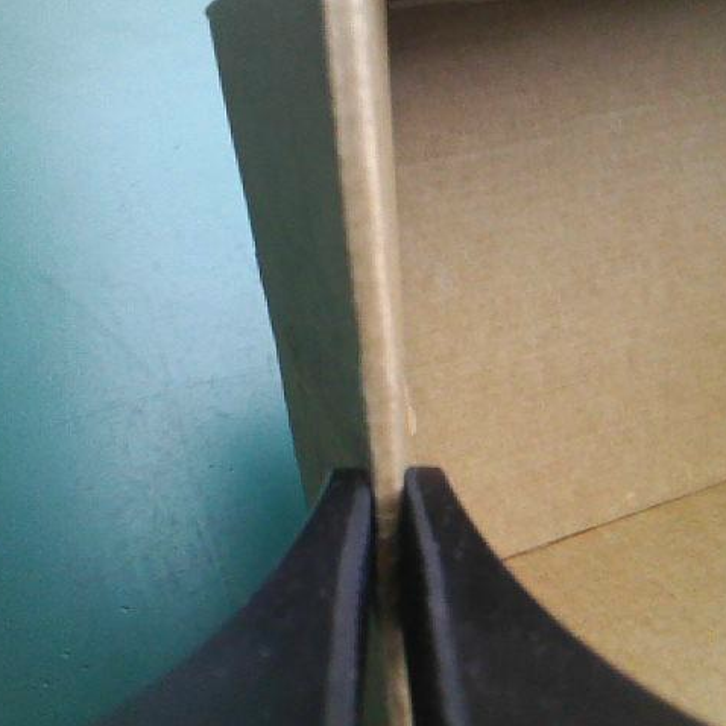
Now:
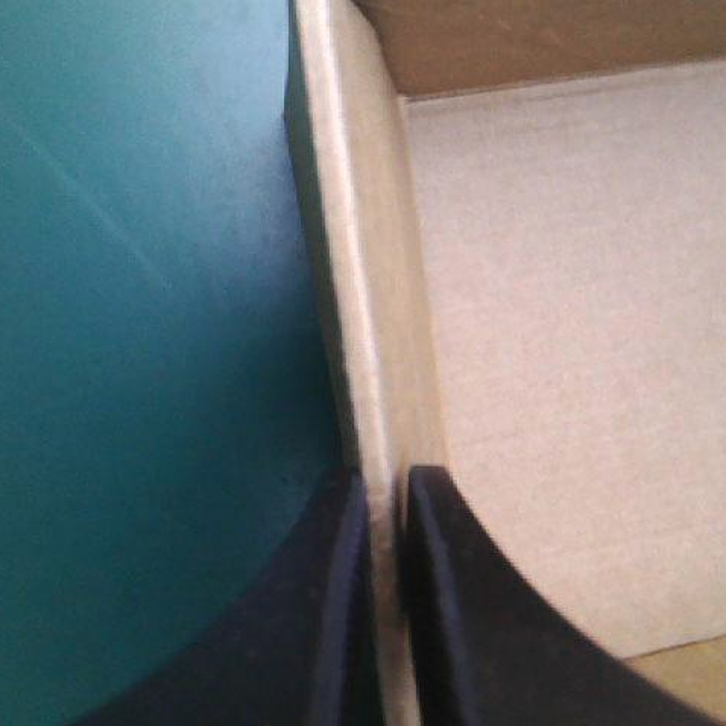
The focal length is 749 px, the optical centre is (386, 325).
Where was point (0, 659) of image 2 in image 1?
[50, 582]
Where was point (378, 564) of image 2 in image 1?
moved
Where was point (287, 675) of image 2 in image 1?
on the gripper
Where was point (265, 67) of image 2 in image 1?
[203, 251]
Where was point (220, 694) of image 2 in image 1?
on the gripper
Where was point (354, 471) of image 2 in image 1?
on the gripper
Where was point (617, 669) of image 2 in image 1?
on the gripper
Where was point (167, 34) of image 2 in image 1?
[154, 238]
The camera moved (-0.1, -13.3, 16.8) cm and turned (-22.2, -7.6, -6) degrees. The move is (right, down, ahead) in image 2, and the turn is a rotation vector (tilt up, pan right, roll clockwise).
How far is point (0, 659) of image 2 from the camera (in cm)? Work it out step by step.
In image 1: (50, 582)
Lens distortion: small
Without the rotation = (50, 582) rotated by (22.2, 7.6, 6) degrees = (168, 250)
Shift in y = 250 - 659 = -409 px
Pixels from centre = 250 - 325 = -75 px
Depth = (focal length * move down - pixels from centre * move ahead) / shift = (749 * (-13.3) - (-75) * 16.8) / (-409) = (-9961.7 - (-1260)) / (-409) = -8701.7 / (-409) = 21.3 cm
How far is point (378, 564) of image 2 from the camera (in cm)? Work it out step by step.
In image 1: it moved, so can't triangulate
Depth ≈ 11.0 cm
